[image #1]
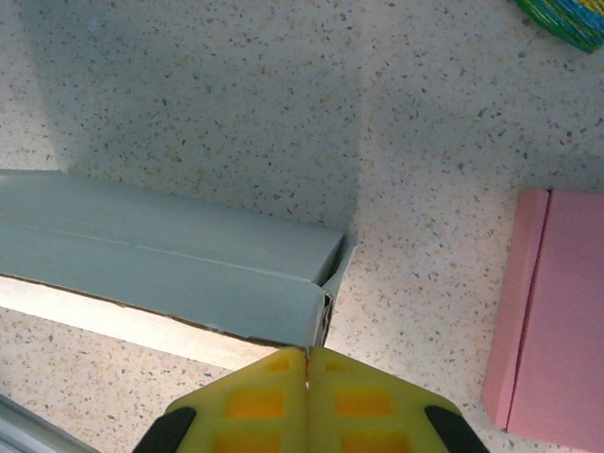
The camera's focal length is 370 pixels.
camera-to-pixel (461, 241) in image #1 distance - 8.5 inches
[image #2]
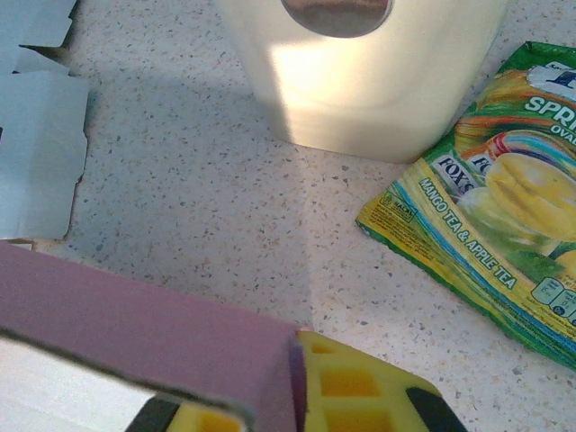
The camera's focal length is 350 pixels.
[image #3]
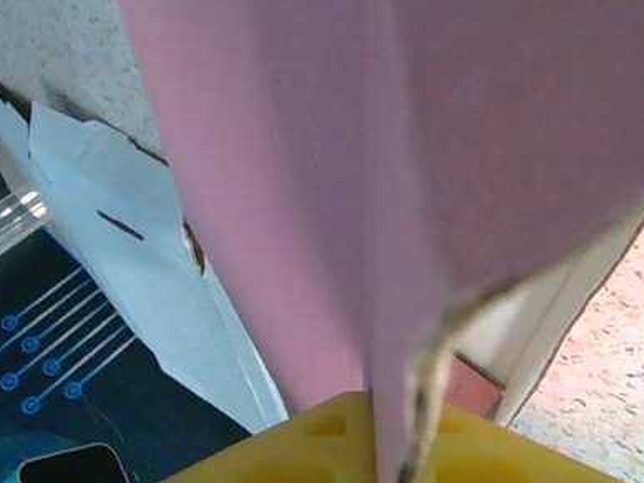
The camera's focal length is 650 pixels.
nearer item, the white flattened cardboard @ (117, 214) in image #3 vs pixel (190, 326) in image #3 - the white flattened cardboard @ (117, 214) in image #3
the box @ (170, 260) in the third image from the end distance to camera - 5.8 inches
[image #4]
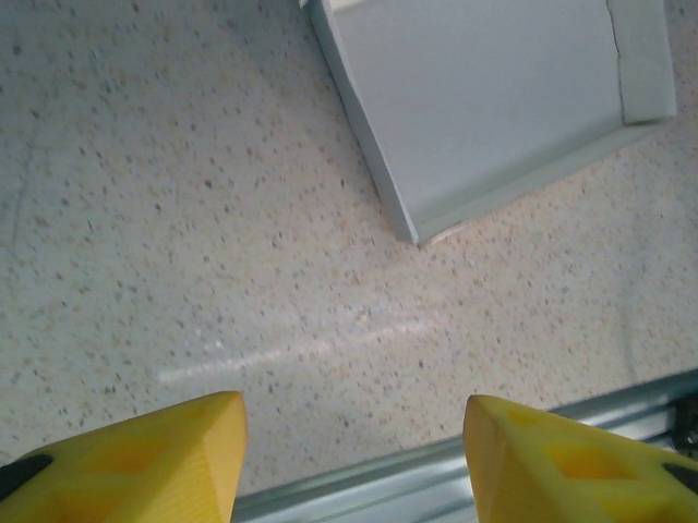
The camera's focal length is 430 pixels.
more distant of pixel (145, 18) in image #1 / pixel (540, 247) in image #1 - pixel (145, 18) in image #1
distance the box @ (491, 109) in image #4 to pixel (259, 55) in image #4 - 5.7 inches
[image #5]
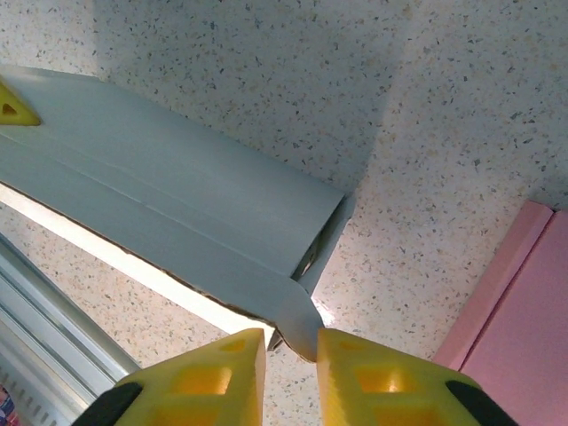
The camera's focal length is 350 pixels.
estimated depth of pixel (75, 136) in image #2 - 10.2 inches
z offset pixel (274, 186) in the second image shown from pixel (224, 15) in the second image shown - 3.0 inches
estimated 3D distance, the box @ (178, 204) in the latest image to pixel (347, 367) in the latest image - 3.4 inches
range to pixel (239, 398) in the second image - 2.4 inches
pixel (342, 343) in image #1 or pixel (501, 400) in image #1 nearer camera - pixel (501, 400) in image #1
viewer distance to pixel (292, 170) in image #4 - 9.2 inches
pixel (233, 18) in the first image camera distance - 9.0 inches
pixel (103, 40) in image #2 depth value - 11.9 inches
